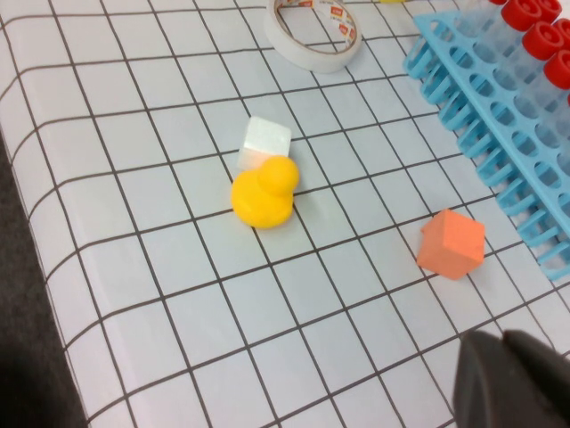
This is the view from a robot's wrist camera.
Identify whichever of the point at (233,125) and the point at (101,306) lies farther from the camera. The point at (233,125)
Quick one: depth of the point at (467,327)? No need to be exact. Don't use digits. Forty-two centimetres
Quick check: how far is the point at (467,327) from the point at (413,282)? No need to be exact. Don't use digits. Five centimetres
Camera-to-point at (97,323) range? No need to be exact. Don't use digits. Thirty-three centimetres
